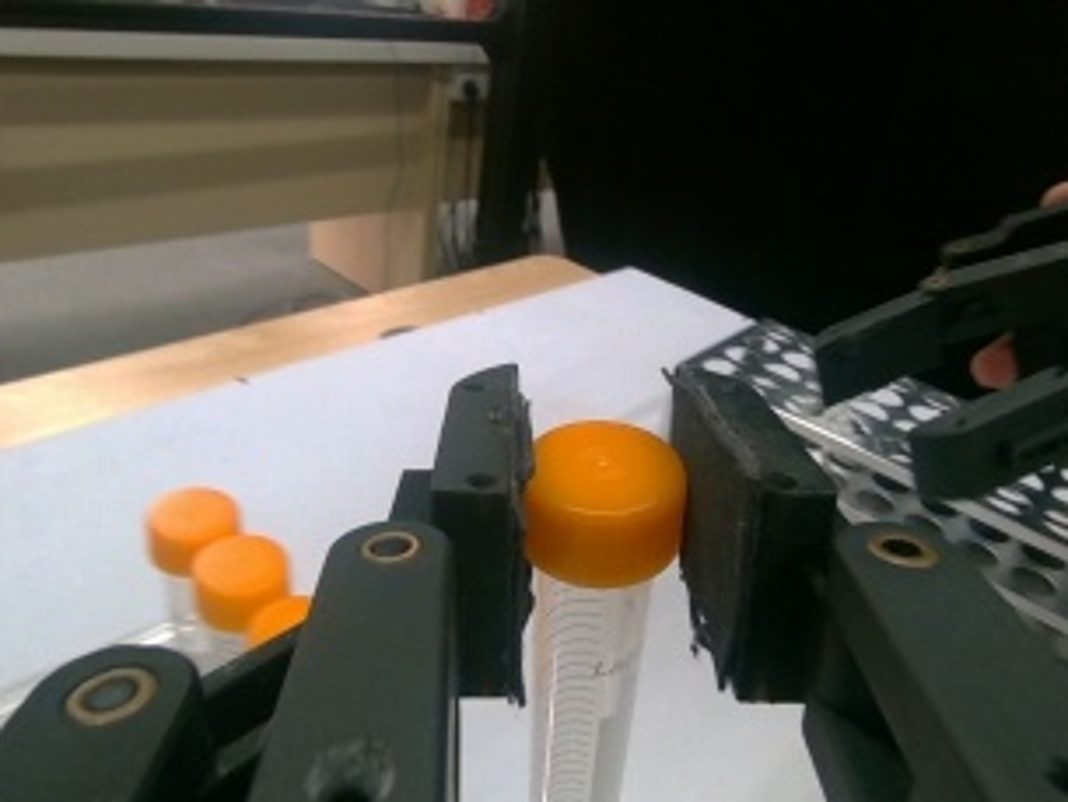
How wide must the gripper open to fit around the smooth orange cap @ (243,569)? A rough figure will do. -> approx. 2 centimeters
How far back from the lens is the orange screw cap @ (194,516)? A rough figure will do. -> approx. 18 centimeters
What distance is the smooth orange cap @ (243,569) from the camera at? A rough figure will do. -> approx. 17 centimeters
